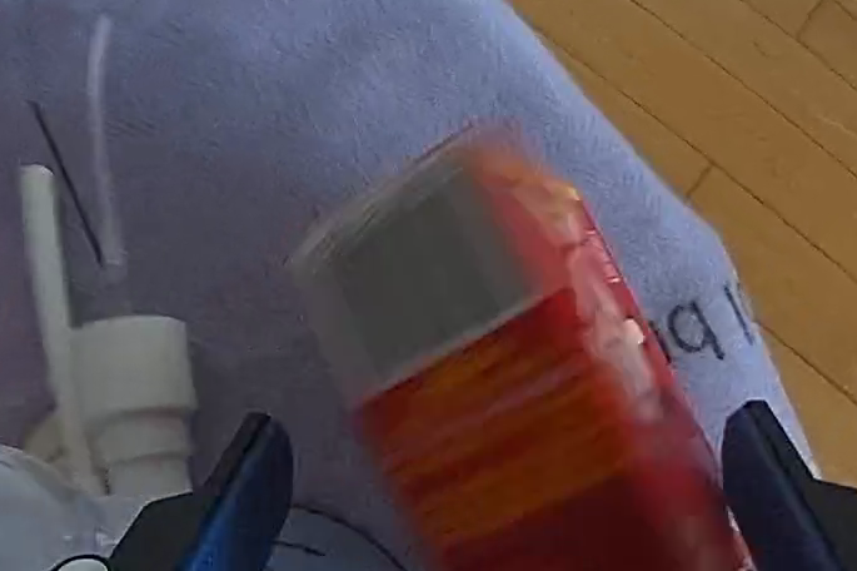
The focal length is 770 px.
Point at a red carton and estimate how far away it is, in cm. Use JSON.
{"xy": [512, 391], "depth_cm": 11.3}
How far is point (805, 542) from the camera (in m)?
0.08
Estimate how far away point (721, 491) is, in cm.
11.4
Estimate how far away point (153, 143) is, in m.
0.15
